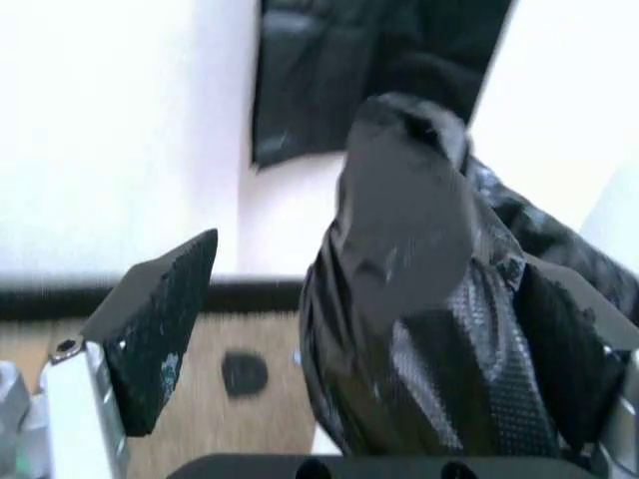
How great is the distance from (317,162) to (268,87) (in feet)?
0.474

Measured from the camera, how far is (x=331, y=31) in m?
0.352

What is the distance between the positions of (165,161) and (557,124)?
616 mm

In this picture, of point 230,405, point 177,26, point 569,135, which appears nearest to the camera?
point 177,26

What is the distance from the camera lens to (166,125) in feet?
1.176

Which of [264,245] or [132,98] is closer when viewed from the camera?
[132,98]

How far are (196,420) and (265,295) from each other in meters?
0.166

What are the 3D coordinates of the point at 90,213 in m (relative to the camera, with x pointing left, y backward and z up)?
(0.260, -0.367, 0.025)

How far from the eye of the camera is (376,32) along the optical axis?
1.241 feet

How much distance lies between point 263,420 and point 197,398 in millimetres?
88

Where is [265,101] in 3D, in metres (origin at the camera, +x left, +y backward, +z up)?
(0.051, -0.314, 0.103)

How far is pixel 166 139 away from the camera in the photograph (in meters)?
0.364

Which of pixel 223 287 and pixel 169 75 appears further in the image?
pixel 223 287

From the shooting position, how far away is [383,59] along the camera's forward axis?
0.391 metres

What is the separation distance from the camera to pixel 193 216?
414 millimetres

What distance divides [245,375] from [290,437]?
89 mm

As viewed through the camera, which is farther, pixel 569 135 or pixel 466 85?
pixel 569 135

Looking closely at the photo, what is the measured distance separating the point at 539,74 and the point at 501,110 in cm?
6.8

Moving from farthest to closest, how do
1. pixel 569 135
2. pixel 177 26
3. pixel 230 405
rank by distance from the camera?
pixel 569 135
pixel 230 405
pixel 177 26

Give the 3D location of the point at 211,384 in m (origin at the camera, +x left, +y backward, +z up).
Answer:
(0.142, -0.431, -0.143)

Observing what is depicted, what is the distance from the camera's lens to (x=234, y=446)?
39.5cm

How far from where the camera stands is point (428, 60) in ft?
1.270

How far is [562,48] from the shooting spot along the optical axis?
0.478 m
